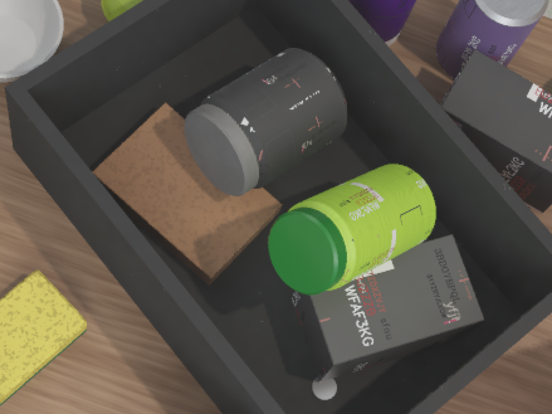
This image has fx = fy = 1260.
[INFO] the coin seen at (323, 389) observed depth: 1004 mm
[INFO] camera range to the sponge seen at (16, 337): 964 mm
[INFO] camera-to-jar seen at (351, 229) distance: 891 mm
